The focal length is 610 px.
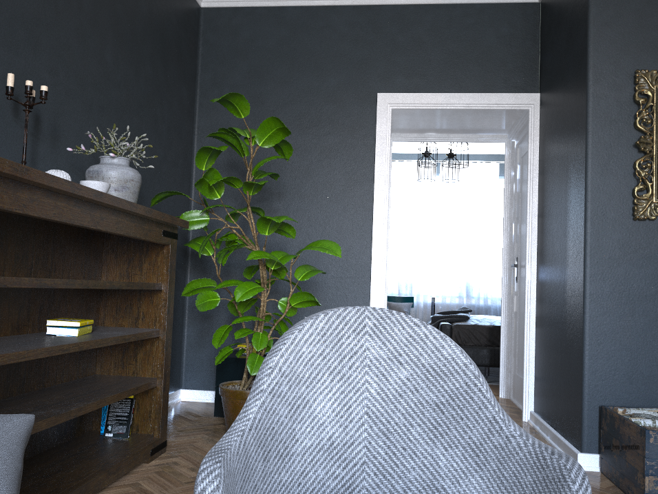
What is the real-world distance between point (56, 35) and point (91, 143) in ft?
1.78

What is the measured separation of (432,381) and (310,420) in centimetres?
26

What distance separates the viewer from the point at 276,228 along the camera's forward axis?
339 cm

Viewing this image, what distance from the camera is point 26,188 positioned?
6.10 ft

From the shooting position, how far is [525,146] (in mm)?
4850

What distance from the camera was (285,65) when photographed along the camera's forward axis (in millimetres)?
4557

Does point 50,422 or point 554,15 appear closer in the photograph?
point 50,422

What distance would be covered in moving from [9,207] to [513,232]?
13.6ft

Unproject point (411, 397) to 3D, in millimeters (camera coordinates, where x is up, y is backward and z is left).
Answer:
(-307, -1244, -168)

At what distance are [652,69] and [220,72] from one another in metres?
2.90

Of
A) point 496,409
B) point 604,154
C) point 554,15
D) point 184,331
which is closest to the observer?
point 496,409

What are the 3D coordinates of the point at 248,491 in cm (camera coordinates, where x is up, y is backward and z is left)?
(-42, -105, 14)

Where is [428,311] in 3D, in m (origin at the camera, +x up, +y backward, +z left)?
(-0.93, -8.77, -1.43)

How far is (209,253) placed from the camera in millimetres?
3626

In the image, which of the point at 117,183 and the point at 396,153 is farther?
the point at 396,153

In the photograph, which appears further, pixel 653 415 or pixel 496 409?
pixel 653 415

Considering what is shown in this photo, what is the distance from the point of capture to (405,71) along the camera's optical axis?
14.6 feet

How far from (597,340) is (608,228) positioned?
1.88 ft

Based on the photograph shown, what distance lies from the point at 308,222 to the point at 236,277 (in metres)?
0.67

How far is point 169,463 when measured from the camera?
286cm

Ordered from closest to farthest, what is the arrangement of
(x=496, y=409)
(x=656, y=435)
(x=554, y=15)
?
(x=496, y=409), (x=656, y=435), (x=554, y=15)

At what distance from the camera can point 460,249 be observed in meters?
8.78

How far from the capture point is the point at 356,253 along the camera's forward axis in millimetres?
4390
